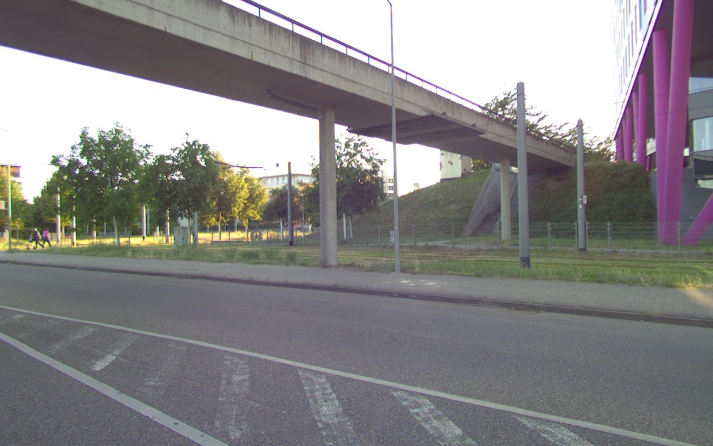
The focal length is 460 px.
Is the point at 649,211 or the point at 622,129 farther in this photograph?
the point at 622,129

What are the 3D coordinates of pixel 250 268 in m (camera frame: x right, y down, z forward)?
(-3.96, 1.64, 17.14)

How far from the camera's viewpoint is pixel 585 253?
2166cm

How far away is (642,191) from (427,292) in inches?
1147

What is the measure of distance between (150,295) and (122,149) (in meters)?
19.4

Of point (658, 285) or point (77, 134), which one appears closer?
point (658, 285)

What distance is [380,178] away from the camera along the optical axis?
3316 centimetres

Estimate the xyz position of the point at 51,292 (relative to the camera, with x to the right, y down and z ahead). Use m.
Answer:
(-7.51, 1.67, 11.03)

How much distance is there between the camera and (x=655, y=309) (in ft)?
26.9

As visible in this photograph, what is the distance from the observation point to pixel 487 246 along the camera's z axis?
27.8 metres

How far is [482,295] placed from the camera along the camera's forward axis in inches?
392

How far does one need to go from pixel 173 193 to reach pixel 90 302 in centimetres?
1577

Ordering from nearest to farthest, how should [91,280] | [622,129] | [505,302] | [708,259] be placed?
[505,302], [91,280], [708,259], [622,129]

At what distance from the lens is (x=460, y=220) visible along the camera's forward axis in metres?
39.3

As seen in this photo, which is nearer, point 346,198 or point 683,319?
point 683,319

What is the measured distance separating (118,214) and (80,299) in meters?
18.7

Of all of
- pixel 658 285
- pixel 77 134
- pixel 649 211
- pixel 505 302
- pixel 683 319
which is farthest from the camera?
pixel 649 211

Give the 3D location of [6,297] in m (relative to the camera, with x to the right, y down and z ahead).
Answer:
(-7.90, 1.64, 10.09)

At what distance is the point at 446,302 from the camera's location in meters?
9.96

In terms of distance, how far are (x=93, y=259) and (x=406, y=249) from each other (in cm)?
1714

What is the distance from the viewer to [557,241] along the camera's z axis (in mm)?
27905

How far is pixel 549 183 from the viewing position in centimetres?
3853

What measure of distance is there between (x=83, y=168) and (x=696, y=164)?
45.4 metres
